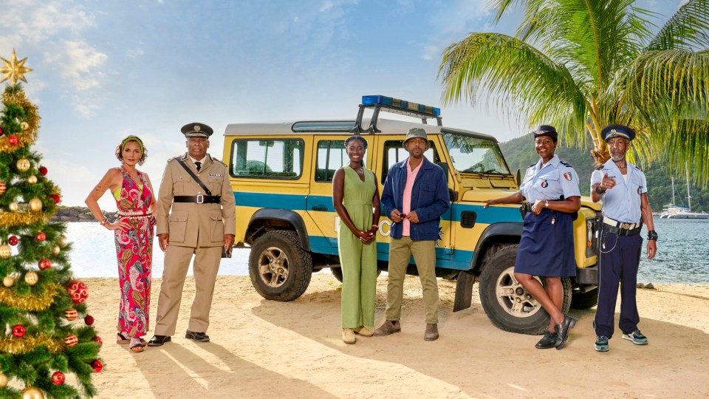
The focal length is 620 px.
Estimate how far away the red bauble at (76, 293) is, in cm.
389.1
